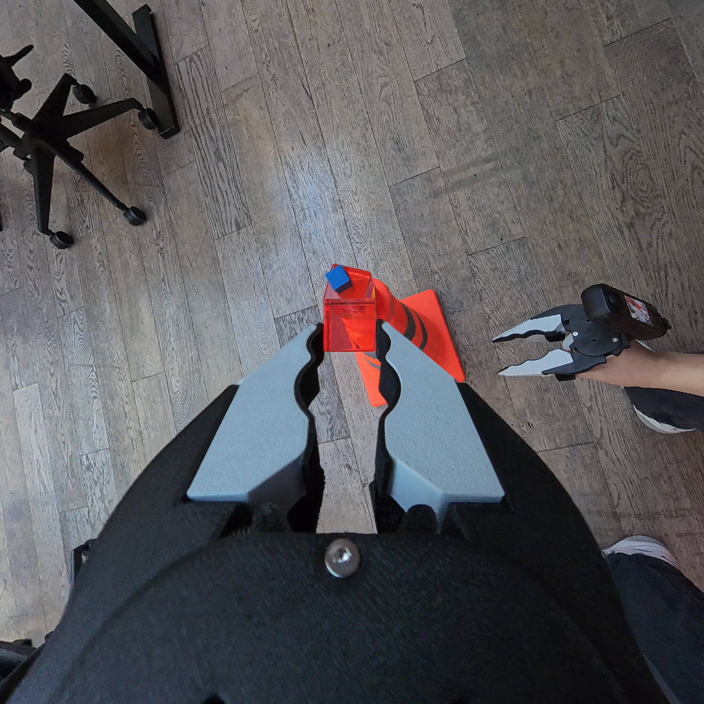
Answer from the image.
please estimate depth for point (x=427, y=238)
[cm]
92.9 cm
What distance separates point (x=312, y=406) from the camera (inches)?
39.2 in
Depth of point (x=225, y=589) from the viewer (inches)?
1.8 in
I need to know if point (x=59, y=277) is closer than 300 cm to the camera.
yes
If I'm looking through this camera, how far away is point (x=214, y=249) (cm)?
110.9 cm
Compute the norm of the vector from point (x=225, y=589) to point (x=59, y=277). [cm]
180.5 cm
